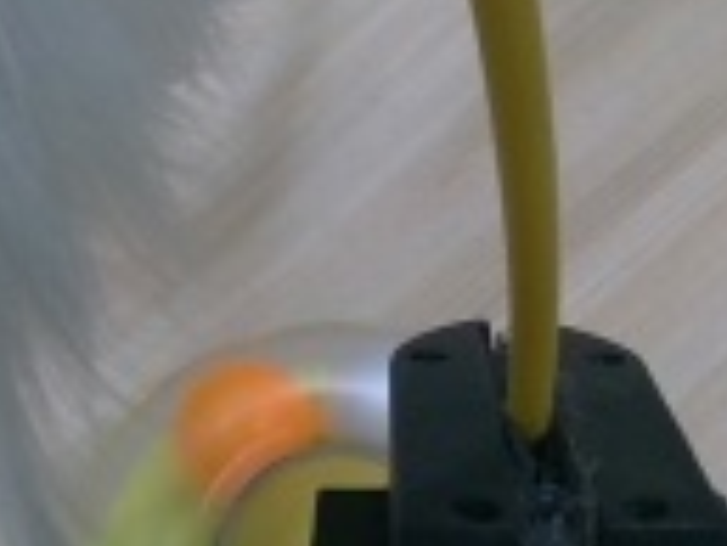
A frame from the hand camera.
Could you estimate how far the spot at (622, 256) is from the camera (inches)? 11.1 in.
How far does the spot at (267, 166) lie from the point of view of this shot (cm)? 28.5 cm.
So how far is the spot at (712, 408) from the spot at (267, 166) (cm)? 11.5 cm.
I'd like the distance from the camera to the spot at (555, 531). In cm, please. 9.2 cm.
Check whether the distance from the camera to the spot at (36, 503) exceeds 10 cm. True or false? True.
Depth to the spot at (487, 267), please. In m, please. 0.279 m.
